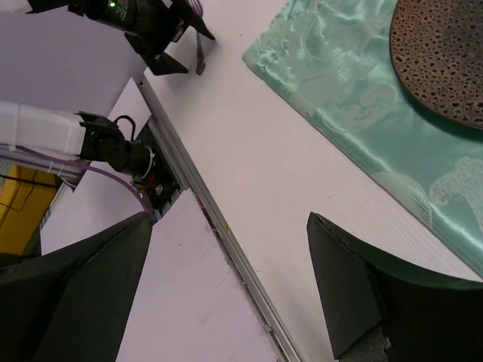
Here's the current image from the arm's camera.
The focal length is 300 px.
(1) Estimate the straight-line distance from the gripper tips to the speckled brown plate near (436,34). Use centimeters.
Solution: 29.0 cm
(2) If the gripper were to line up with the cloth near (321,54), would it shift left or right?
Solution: right
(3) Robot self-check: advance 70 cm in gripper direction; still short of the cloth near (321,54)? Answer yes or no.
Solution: no
